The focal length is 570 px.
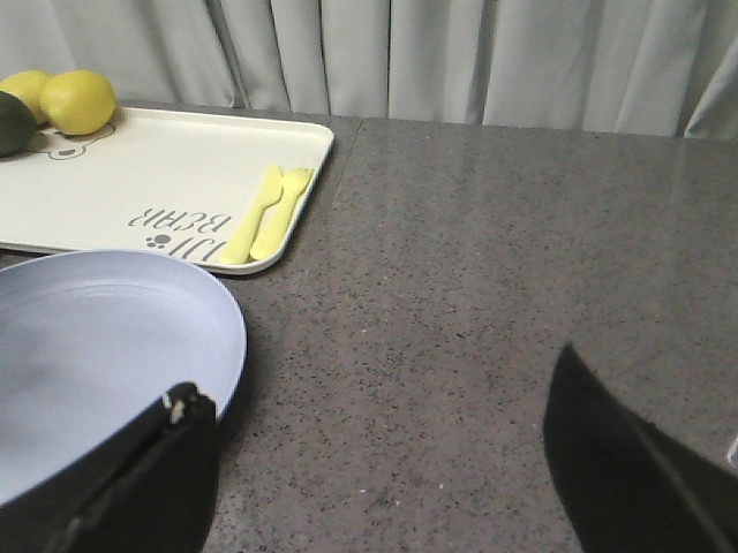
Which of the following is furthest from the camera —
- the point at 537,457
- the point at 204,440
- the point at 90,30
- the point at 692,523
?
the point at 90,30

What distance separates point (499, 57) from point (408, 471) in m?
0.477

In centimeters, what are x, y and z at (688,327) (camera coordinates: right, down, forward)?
(22.7, 4.5, 40.3)

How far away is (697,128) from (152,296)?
1.982 feet

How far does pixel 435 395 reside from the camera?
35.2 centimetres

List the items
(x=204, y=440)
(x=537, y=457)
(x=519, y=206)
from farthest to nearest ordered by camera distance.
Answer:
(x=519, y=206)
(x=537, y=457)
(x=204, y=440)

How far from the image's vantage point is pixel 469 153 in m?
0.612

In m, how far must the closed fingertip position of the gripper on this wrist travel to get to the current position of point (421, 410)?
0.236

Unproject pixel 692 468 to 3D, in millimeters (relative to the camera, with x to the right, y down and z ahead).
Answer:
(44, 28, 77)

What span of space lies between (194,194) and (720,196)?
19.61 inches

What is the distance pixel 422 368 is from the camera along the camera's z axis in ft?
1.214

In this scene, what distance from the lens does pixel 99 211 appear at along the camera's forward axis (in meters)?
0.509

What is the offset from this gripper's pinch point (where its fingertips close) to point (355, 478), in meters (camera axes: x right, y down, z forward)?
(-0.008, 0.084, 0.191)

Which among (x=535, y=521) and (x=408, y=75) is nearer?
(x=535, y=521)

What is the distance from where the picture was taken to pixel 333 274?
44.5 centimetres

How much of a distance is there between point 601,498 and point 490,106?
62.0 centimetres

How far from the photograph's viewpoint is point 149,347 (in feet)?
1.238

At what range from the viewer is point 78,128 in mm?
607

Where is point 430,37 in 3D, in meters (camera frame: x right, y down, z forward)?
(0.072, -0.248, 0.628)

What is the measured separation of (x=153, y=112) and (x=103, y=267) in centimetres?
30.3

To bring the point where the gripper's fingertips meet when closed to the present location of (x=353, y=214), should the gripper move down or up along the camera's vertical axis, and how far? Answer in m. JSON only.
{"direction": "up", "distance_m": 0.076}

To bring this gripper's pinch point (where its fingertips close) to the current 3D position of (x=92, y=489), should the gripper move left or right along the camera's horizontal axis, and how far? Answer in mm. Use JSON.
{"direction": "left", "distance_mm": 39}

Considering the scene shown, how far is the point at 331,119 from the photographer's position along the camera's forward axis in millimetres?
679

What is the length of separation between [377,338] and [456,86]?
38.1cm

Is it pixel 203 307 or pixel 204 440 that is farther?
pixel 203 307

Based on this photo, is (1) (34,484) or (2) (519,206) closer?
(1) (34,484)

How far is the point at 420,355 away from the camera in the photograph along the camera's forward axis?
0.378 meters
